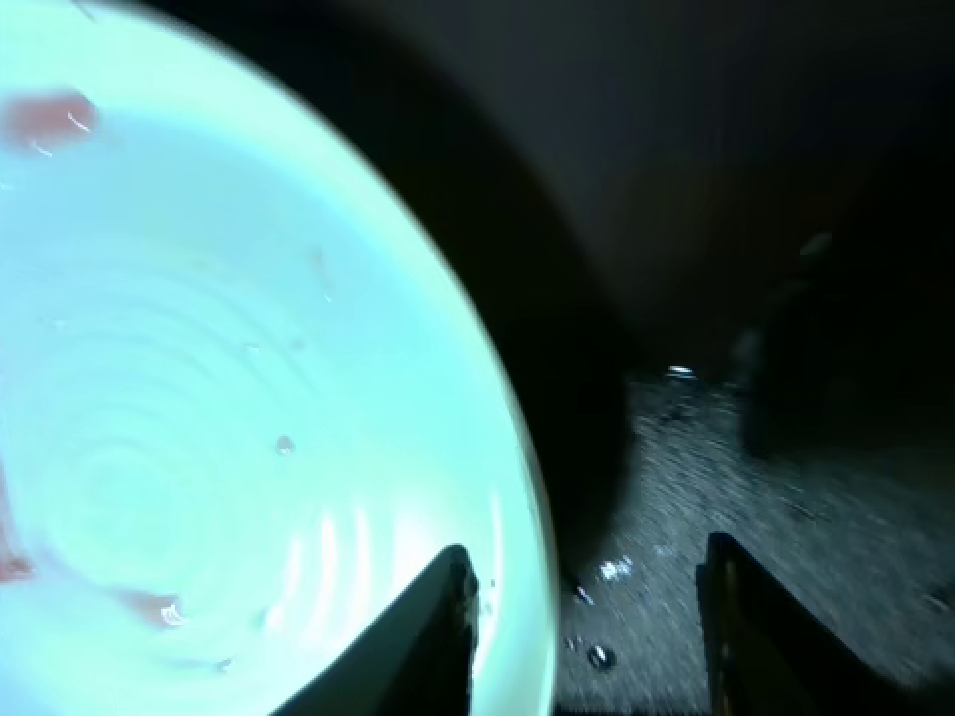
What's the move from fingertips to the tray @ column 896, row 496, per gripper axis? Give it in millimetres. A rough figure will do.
Right 52 mm, up 8 mm, forward 13 mm

